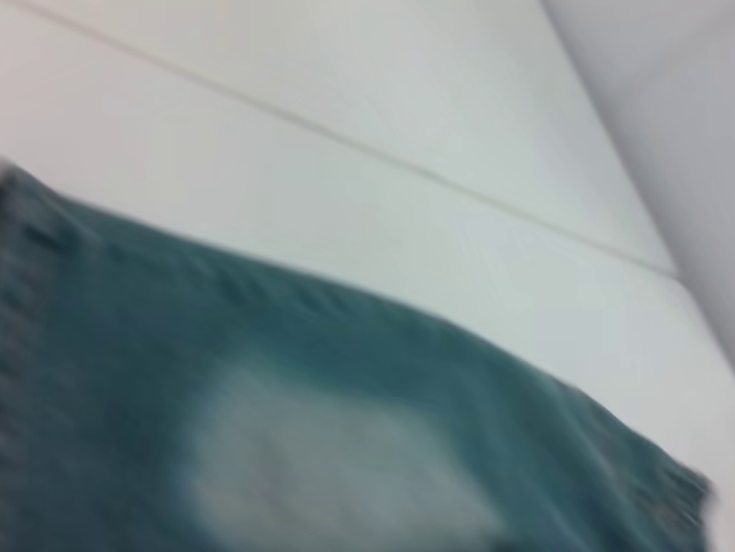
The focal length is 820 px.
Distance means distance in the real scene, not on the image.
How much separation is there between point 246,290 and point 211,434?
0.08 metres

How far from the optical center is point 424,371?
41.6 centimetres

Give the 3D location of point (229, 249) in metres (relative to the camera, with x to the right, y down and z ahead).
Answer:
(-0.062, -0.012, 0.367)

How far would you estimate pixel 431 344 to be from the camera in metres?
0.43

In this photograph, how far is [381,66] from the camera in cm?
60.4

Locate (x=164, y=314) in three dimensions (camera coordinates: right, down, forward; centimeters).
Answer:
(-7.9, 1.5, 31.8)

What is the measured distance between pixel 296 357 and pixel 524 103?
1.769 ft

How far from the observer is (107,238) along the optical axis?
317mm

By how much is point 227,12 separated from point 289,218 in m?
0.14

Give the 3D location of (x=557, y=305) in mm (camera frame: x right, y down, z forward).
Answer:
(142, 22, 620)

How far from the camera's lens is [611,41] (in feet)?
3.32

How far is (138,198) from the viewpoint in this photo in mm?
343

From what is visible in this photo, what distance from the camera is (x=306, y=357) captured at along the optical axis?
362 mm

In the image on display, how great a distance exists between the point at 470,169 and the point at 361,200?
0.17m

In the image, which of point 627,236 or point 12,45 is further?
point 627,236

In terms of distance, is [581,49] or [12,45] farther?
[581,49]

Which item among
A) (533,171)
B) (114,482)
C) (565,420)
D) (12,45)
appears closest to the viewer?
(114,482)

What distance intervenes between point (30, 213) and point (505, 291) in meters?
0.35

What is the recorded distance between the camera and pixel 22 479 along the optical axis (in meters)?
0.24

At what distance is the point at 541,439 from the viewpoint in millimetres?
452

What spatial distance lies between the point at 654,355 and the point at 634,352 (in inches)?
1.61

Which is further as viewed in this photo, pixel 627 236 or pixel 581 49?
pixel 581 49

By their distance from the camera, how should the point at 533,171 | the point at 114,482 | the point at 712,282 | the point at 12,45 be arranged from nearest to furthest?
the point at 114,482 → the point at 12,45 → the point at 533,171 → the point at 712,282
